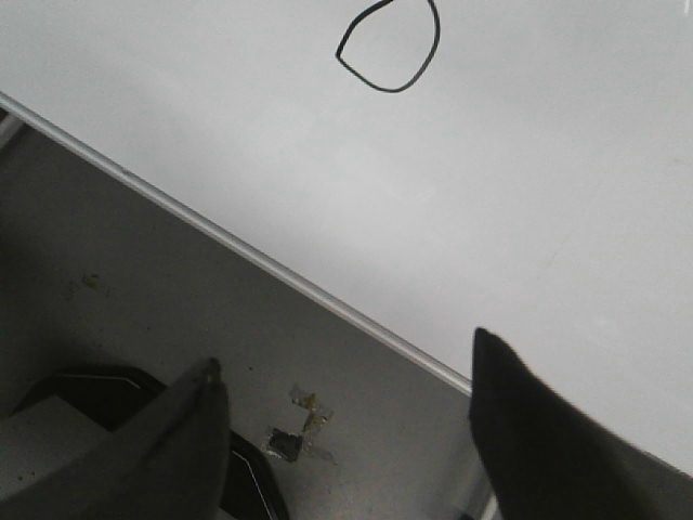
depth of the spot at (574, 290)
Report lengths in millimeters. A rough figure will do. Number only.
374
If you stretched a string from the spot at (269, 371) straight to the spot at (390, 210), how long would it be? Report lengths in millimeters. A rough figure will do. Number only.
810
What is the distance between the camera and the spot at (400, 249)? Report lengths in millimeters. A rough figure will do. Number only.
420
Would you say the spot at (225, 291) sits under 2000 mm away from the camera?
yes
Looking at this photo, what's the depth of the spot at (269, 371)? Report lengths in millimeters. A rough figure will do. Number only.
1135
